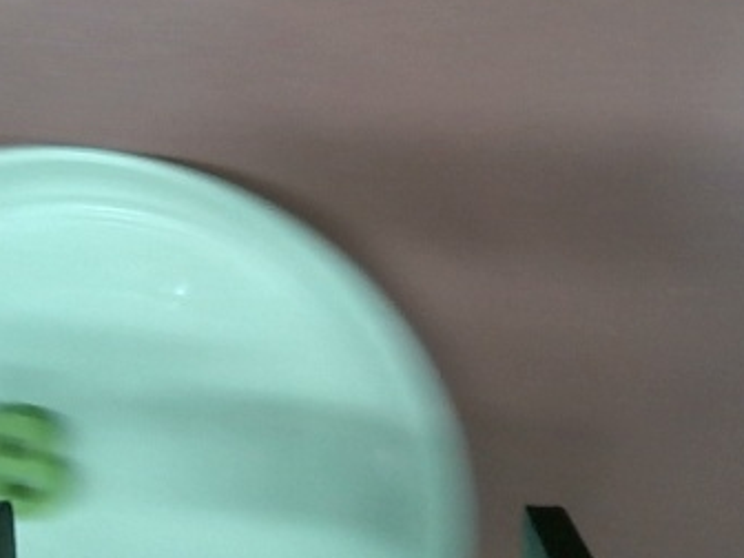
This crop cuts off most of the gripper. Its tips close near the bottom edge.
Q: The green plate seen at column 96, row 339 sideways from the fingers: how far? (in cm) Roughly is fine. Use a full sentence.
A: In the left-right direction, the green plate is displaced from the claw by 5 centimeters to the left.
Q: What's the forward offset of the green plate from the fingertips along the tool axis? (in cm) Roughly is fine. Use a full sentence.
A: Along the gripper's pointing direction, the green plate lies ahead of the fingertips by 7 centimeters.
